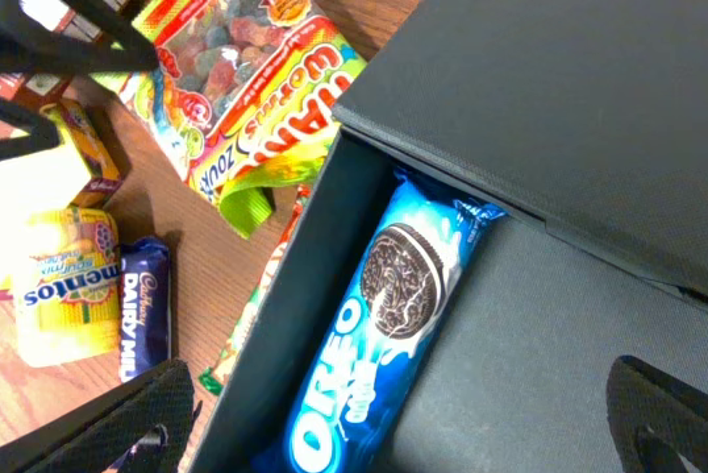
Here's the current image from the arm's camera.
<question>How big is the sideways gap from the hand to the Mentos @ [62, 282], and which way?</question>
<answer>left 199 millimeters</answer>
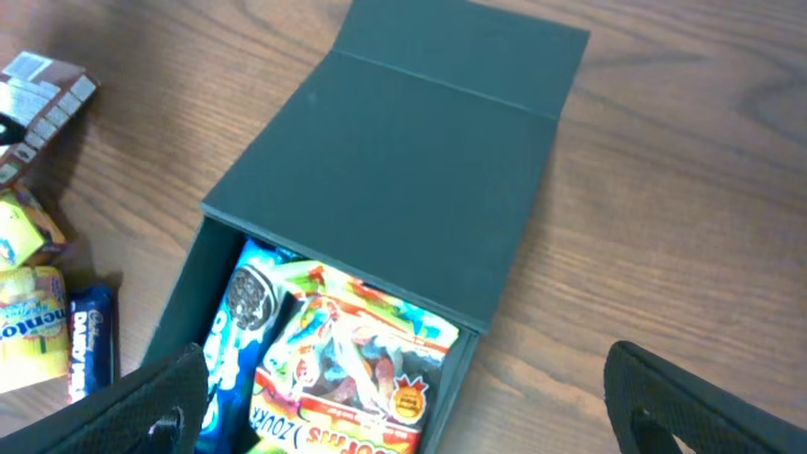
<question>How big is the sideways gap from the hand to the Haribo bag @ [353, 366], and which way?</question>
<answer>left 34 millimeters</answer>
